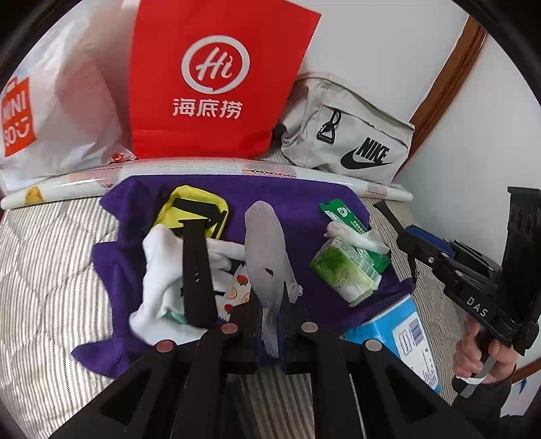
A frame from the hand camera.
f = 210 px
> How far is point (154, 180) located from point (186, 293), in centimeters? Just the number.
15.7
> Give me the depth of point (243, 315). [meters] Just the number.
0.089
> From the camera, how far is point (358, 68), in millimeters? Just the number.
318
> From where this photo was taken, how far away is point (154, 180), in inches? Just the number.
8.3
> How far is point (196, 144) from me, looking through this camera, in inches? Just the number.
11.0
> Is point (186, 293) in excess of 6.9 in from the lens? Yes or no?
No.
